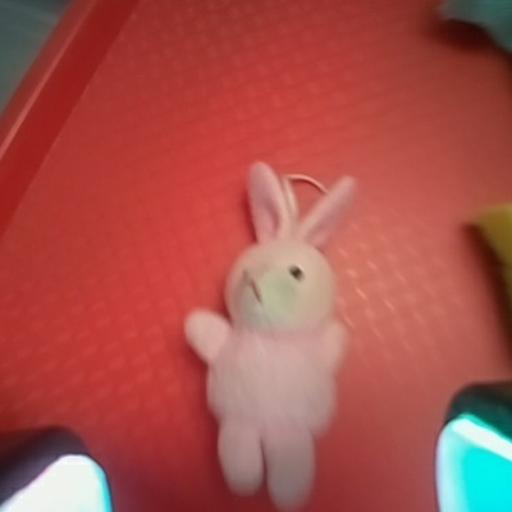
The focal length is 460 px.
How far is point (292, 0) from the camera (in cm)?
19.4
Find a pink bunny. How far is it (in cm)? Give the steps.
Position in the image: (274, 359)
Edge pixels: (237, 493), (290, 193)
Apparent size = sqrt((290 - 237)^2 + (493 - 193)^2) = 305 px
Physical size: about 9.9 cm
Distance = focal length * physical size / apparent size = 460 * 9.9 / 305 = 14.9 cm
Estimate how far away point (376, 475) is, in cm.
16.0
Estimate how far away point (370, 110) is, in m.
0.185
